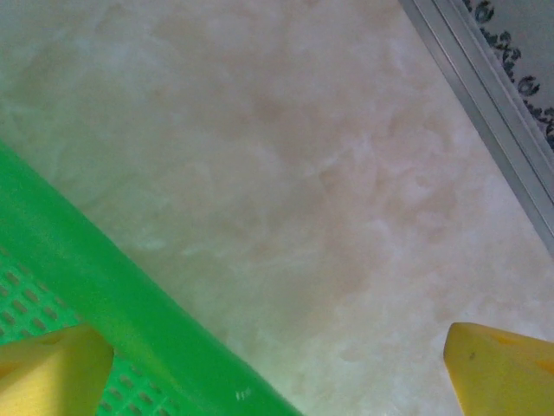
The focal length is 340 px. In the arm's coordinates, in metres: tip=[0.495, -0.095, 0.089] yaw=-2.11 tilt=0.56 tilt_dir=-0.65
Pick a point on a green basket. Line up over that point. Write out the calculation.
Green basket: at (53, 250)
Going straight down, the gripper lands at: (267, 298)
Error right in the image ~ -0.049 m
Error up in the image ~ 0.024 m
Image right, in the arm's axes = (cos(yaw), sin(yaw)) = (cos(-2.11), sin(-2.11)) = (-0.513, -0.858)
Image up, in the arm's axes = (-sin(yaw), cos(yaw)) = (0.858, -0.513)
Move = error right * image right + error up * image up = -0.049 * (-0.513, -0.858) + 0.024 * (0.858, -0.513) = (0.046, 0.030) m
New position = tip + move = (0.495, -0.095) + (0.046, 0.030) = (0.541, -0.065) m
Length of the move = sqrt(0.046**2 + 0.030**2) = 0.055 m
Lined up to begin with (within 0.02 m)? 0.055 >= 0.02, so no
